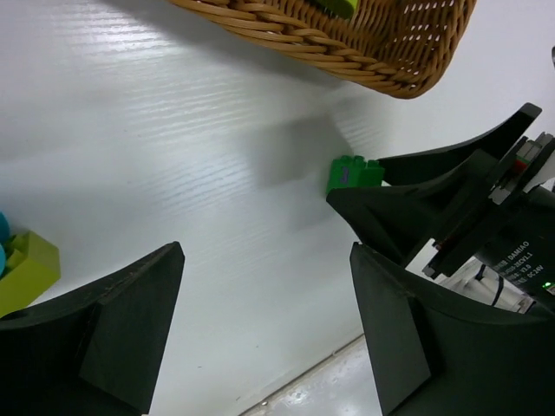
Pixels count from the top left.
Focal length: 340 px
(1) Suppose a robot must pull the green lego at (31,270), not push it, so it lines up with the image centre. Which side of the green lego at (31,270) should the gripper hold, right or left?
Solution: Right
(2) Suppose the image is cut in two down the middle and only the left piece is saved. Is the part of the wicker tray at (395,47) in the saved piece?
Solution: No
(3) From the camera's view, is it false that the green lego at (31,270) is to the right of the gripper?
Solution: Yes
